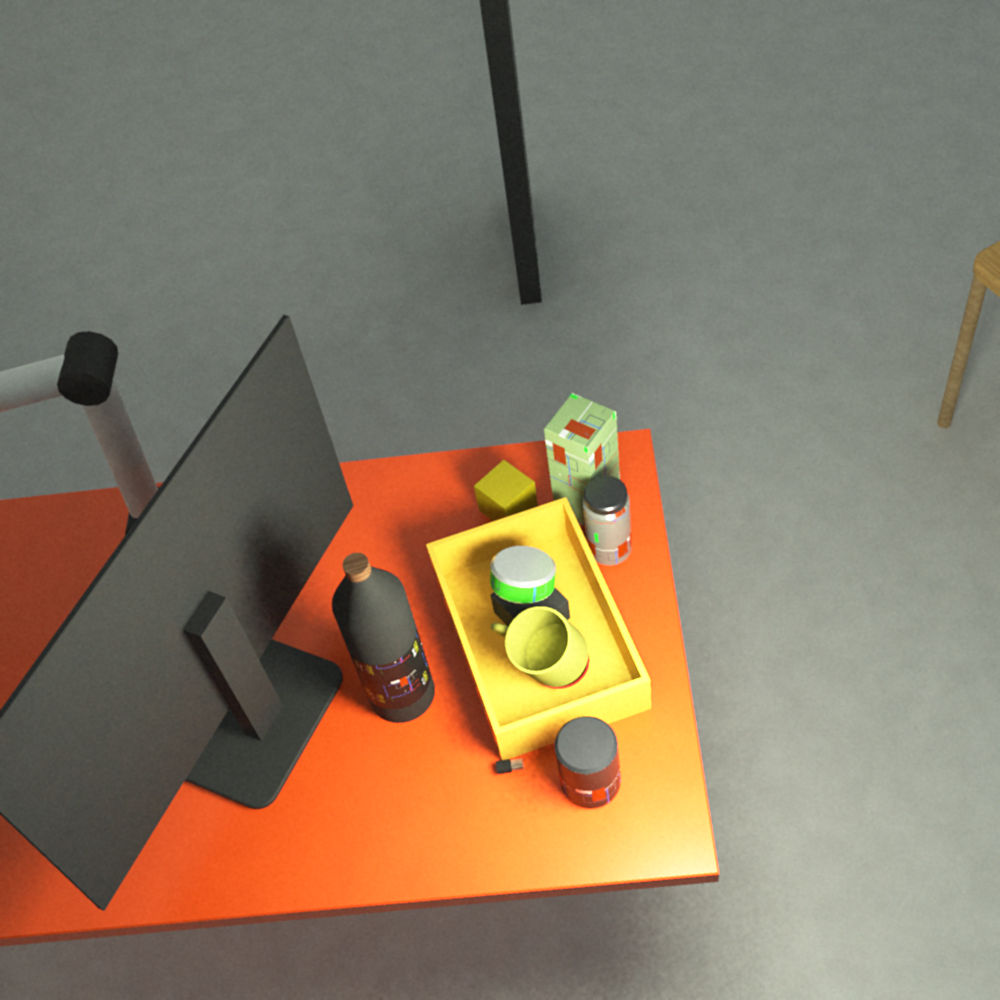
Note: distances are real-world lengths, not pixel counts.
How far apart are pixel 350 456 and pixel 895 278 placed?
129.2cm

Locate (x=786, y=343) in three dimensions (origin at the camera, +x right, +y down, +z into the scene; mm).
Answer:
(632, -345, 2931)

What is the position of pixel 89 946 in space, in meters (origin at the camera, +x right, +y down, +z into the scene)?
(-0.711, 0.773, 2.302)

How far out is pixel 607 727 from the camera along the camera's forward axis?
155.9cm

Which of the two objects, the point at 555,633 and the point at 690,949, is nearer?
the point at 555,633

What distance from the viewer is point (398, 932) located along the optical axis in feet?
7.406

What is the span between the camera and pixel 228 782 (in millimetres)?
1681

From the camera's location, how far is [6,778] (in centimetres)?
128.3

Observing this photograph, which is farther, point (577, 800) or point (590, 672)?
point (590, 672)

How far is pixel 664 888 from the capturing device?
225.2 cm

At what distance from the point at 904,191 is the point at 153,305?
71.81 inches

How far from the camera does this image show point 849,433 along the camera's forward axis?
2.769 metres

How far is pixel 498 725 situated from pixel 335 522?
0.370 m

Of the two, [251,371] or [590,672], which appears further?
[590,672]

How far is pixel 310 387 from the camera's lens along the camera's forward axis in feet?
5.302

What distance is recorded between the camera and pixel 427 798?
165.0 centimetres

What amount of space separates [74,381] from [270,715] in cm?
50.1

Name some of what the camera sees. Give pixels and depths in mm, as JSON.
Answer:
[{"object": "cube", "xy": [505, 492], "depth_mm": 1838}, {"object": "plug", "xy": [508, 766], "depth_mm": 1648}]
